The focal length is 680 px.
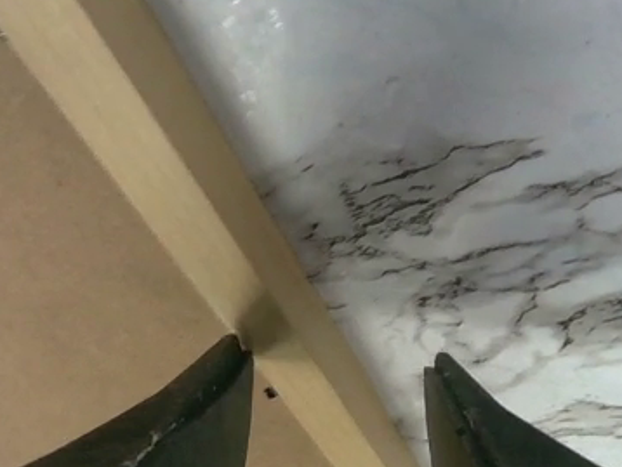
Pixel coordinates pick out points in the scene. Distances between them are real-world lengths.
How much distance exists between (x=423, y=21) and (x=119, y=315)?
109 mm

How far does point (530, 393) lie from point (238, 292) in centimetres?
8.3

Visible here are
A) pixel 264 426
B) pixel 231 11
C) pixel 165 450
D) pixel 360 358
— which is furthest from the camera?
pixel 264 426

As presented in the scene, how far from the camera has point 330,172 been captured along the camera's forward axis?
0.13m

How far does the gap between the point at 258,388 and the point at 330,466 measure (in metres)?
0.04

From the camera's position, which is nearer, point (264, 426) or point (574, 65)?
point (574, 65)

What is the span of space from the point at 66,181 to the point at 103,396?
0.09 metres

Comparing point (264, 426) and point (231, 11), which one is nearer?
point (231, 11)

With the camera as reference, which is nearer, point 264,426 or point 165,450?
point 165,450

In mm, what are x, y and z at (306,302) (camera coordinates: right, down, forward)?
(-1, 16, 155)

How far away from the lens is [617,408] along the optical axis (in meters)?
0.17

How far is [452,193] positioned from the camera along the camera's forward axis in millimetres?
132

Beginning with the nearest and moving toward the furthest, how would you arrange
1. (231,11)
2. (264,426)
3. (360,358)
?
(231,11)
(360,358)
(264,426)

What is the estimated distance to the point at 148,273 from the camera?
0.529 ft

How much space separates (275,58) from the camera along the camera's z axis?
119 millimetres

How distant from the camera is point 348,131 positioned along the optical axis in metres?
0.13

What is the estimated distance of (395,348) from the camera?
170 millimetres

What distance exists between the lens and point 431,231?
140 mm

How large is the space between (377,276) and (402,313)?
0.044 ft

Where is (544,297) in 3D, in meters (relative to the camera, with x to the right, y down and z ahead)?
(0.052, 0.014, 0.147)

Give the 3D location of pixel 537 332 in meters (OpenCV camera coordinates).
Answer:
(0.053, 0.023, 0.155)

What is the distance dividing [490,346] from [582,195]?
0.167 ft

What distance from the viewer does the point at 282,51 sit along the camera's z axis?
118 mm
